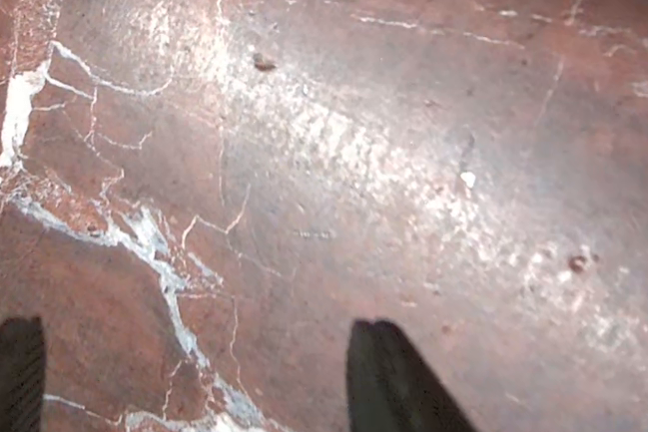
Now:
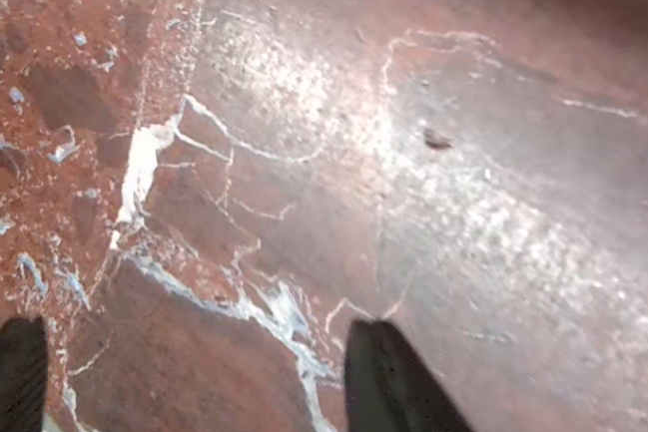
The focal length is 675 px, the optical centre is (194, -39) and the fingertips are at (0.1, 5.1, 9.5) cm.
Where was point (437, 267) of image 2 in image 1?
[269, 177]
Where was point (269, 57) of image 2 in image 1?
out of view
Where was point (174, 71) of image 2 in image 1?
[42, 19]
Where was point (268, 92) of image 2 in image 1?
[122, 32]
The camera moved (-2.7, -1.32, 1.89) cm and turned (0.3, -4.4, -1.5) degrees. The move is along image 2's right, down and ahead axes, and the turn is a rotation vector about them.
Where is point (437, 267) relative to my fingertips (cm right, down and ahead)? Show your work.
In image 1: (269, 177)
Lens distortion: small
Without the rotation = (269, 177) rotated by (-0.3, 4.4, 1.5) degrees = (316, 186)
Shift in x = 316 − 437 = -121 px
Pixels from centre = 316 − 194 = 122 px
Depth = (focal length × move right − pixels from centre × move ahead) ÷ shift = (675 × (-2.7) − 122 × 1.89) ÷ (-121) = (-1822.5 − 230.58) ÷ (-121) = -2053.08 ÷ (-121) = 17.0 cm
Right of the camera ≈ 6.1 cm
Down from the camera ≈ 7.2 cm
From the fingertips = (right, down, depth) − fingertips = (6.1, 7.2, 17.0) − (0.1, 5.1, 9.5) = (6.0, 2.1, 7.5) cm
Would the fingertips close on that exact spot? no
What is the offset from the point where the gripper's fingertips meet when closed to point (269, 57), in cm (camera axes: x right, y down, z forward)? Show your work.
In image 1: out of view, so can't triangulate
Depth by eye ≈ 18.5 cm
Right of the camera = (x − centre x) × depth ÷ focal length = (269 − 194) × 18.5 ÷ 675 = 2.1 cm
Down from the camera = (y − centre y) × depth ÷ focal length = (57 − (-39)) × 18.5 ÷ 675 = 2.6 cm
From the fingertips = (right, down, depth) − fingertips = (2.1, 2.6, 18.5) − (0.1, 5.1, 9.5) = (2.0, -2.5, 9.0) cm
Would the fingertips close on that exact spot? no
